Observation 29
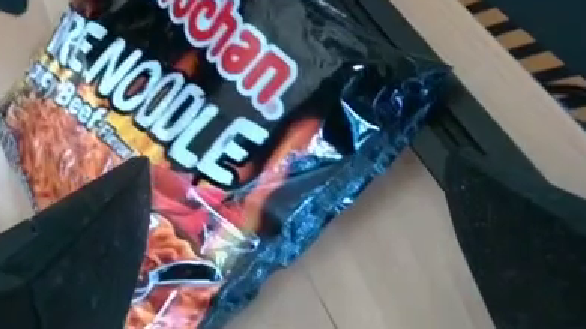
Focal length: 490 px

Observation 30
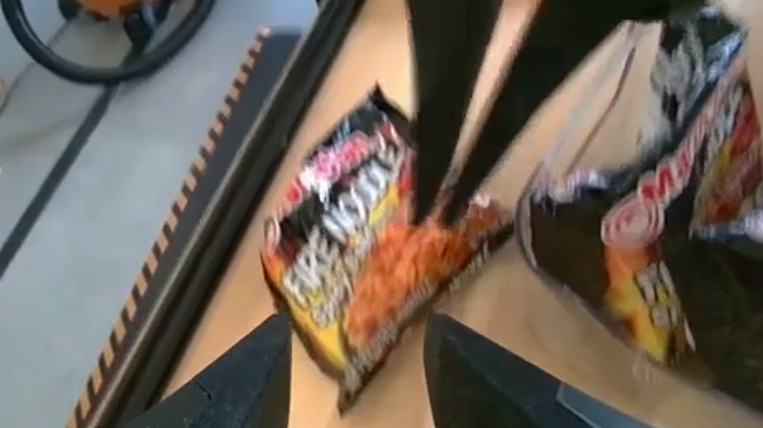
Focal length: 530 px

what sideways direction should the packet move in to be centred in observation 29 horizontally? right
